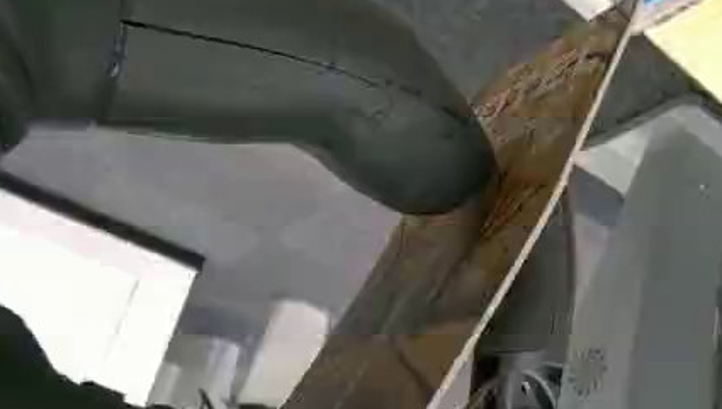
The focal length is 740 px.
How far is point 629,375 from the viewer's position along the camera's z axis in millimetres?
1140

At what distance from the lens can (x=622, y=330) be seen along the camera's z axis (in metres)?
1.20

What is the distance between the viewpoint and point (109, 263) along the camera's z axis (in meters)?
2.69

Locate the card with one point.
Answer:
[459, 263]

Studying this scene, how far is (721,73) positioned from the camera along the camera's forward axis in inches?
9.38

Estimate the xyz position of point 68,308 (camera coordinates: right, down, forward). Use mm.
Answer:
(-976, 360, 2628)

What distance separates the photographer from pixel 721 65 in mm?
234

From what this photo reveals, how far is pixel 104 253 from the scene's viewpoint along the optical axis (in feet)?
8.82

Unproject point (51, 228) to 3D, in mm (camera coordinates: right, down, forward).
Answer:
(-1021, 90, 2637)

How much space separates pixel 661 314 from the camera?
1.21 meters

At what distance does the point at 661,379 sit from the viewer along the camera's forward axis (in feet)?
3.81
